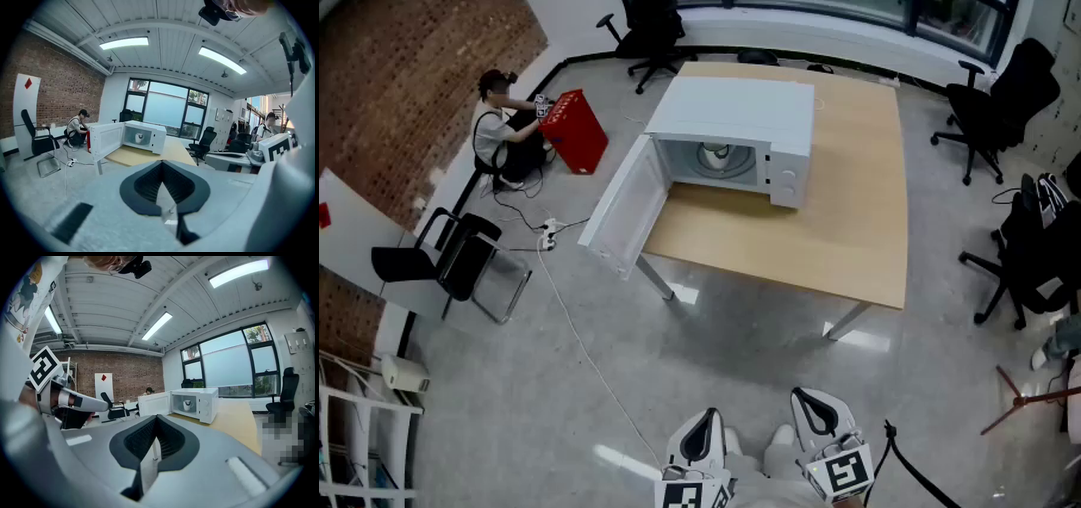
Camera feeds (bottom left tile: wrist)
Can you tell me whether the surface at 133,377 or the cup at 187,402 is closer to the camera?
the cup at 187,402
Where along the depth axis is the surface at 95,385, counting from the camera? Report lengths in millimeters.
approx. 1799 millimeters
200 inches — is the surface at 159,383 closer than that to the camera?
yes
